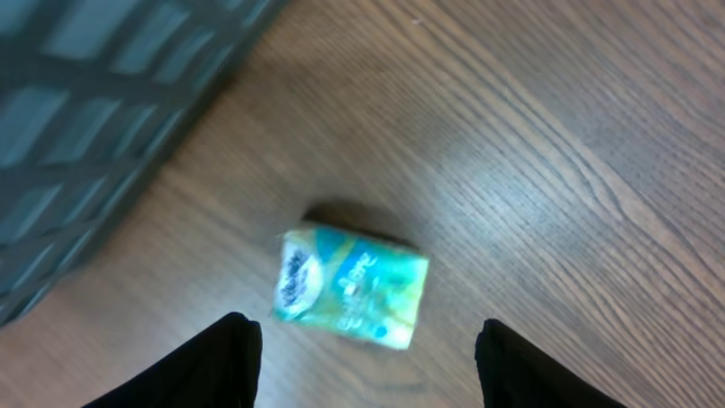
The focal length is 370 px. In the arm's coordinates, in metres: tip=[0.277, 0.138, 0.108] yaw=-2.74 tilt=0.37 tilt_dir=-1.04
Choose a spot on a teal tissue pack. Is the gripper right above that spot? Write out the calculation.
Teal tissue pack: pixel (351, 283)
Going straight down, the gripper lands at: (371, 256)
Offset right in the image: about -0.009 m
Offset up in the image: about -0.014 m
Image right, in the arm's axes = (cos(yaw), sin(yaw)) = (cos(-2.74), sin(-2.74)) = (-0.920, -0.391)
Image up, in the arm's axes = (-sin(yaw), cos(yaw)) = (0.391, -0.920)
Move = offset right * image right + offset up * image up = -0.009 * (-0.920, -0.391) + (-0.014) * (0.391, -0.920) = (0.003, 0.016) m
Target = tip + move = (0.277, 0.138) + (0.003, 0.016) = (0.280, 0.154) m
Distance to move = sqrt(0.003^2 + 0.016^2) = 0.016 m
Lined up (within 0.02 m)? 0.016 < 0.02, so yes
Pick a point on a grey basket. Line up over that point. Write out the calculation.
Grey basket: pixel (117, 66)
Going straight down, the gripper lands at: (371, 256)
Offset right in the image: about -0.076 m
Offset up in the image: about 0.074 m
Image right, in the arm's axes = (cos(yaw), sin(yaw)) = (cos(-2.74), sin(-2.74)) = (-0.920, -0.391)
Image up, in the arm's axes = (-sin(yaw), cos(yaw)) = (0.391, -0.920)
Move = offset right * image right + offset up * image up = -0.076 * (-0.920, -0.391) + 0.074 * (0.391, -0.920) = (0.099, -0.038) m
Target = tip + move = (0.277, 0.138) + (0.099, -0.038) = (0.376, 0.100) m
Distance to move = sqrt(0.099^2 + (-0.038)^2) = 0.106 m
Already lined up (within 0.02 m)? 0.106 >= 0.02, so no
